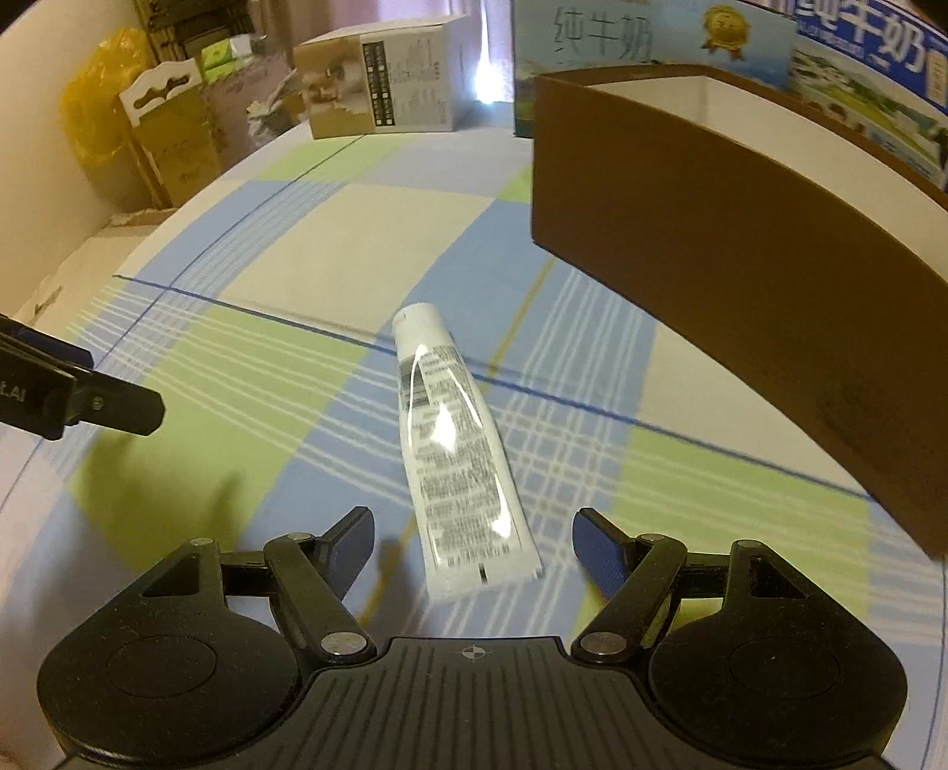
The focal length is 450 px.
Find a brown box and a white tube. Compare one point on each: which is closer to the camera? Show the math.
Brown box: at (768, 233), depth ≈ 14.9 cm
White tube: at (472, 525), depth ≈ 17.0 cm
Comparison: 14.9 < 17.0
Closer to the camera: brown box
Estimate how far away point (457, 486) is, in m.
0.179
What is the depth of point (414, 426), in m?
0.193
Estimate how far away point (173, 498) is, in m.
0.187
